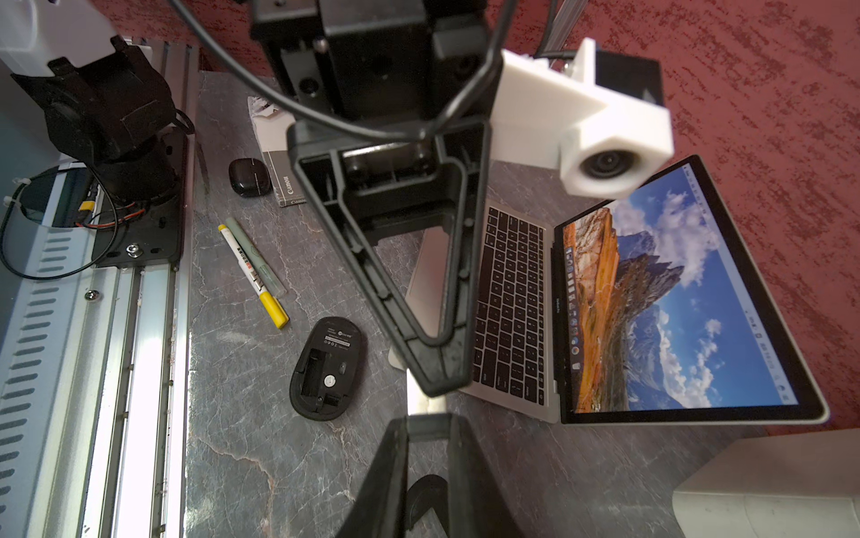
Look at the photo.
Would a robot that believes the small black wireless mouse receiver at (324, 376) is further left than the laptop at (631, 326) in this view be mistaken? no
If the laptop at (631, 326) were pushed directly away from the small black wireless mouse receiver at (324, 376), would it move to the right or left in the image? right
